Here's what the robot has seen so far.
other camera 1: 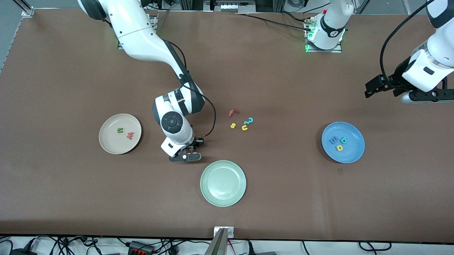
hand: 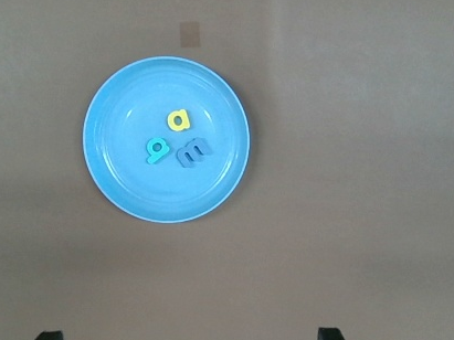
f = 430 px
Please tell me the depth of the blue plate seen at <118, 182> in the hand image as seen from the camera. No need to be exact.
529 mm

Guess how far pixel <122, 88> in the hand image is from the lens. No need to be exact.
509 mm

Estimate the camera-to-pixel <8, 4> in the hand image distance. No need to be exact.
505 mm

